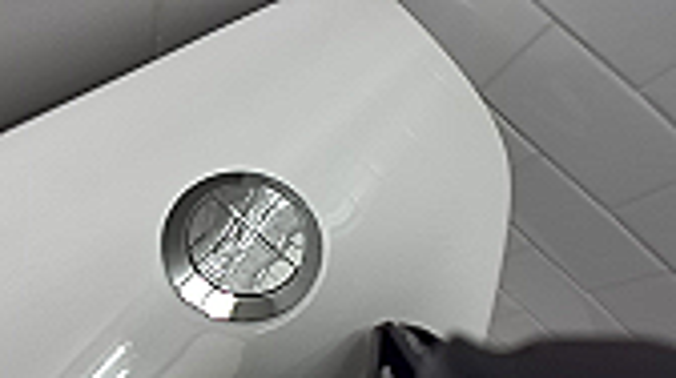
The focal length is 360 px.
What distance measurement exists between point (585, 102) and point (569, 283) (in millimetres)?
196

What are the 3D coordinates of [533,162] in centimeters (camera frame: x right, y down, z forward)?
(18.5, -3.3, 33.2)

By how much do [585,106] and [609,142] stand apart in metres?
0.04

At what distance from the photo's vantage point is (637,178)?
0.29 meters

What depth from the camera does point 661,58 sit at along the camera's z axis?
0.817 ft

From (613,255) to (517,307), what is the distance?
0.425 ft

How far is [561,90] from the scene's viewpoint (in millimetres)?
296

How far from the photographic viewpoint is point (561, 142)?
314 mm

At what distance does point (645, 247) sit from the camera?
0.32 m

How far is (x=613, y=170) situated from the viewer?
0.989ft

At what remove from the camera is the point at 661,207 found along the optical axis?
29.4 centimetres

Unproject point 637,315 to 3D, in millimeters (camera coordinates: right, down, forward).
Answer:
(297, 115, 348)

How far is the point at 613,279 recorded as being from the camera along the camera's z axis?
1.142ft

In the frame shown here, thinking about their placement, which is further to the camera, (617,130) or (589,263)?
(589,263)

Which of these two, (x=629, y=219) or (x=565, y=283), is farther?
(x=565, y=283)

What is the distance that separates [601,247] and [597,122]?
125mm
